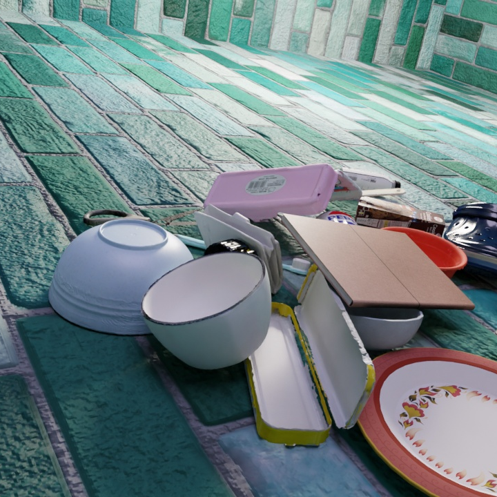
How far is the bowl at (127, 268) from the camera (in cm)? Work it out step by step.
Edge pixels: (148, 221), (86, 328)
Real size: about 12.6 cm
Size in pixels = sqrt((148 - 86)^2 + (328 - 221)^2) = 124 px
Focal length: about 630 px
Depth = focal length * real size / size in pixels = 630 * 12.6 / 124 = 64.0 cm
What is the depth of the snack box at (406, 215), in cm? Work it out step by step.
Edge pixels: (356, 209), (445, 227)
Real size: about 14.6 cm
Size in pixels = sqrt((445 - 356)^2 + (227 - 209)^2) = 91 px
Depth = focal length * real size / size in pixels = 630 * 14.6 / 91 = 101.1 cm
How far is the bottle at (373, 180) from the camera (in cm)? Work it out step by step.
Edge pixels: (339, 171), (399, 183)
Real size: about 11.2 cm
Size in pixels = sqrt((399 - 339)^2 + (183 - 171)^2) = 61 px
Depth = focal length * real size / size in pixels = 630 * 11.2 / 61 = 115.7 cm
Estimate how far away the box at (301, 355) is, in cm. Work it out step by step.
Edge pixels: (312, 265), (312, 446)
Real size: about 16.7 cm
Size in pixels = 446 - 265 = 181 px
Depth = focal length * real size / size in pixels = 630 * 16.7 / 181 = 58.1 cm
